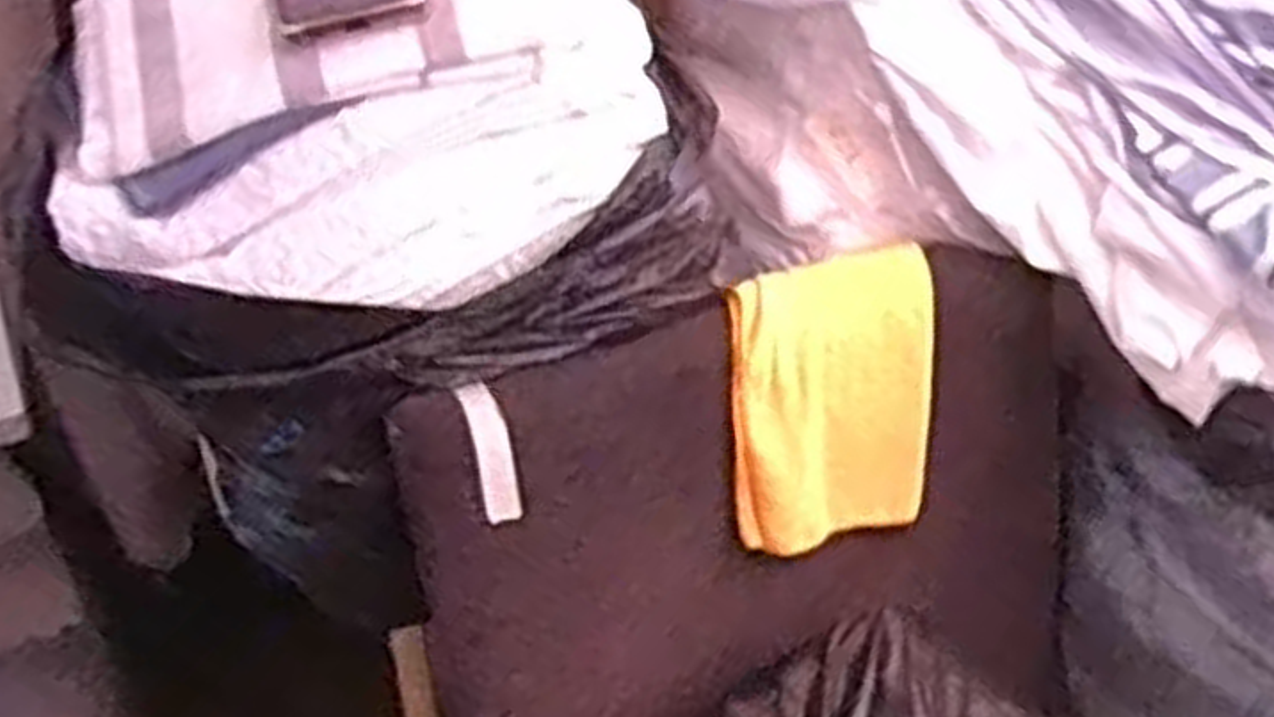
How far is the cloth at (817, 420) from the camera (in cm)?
86.3
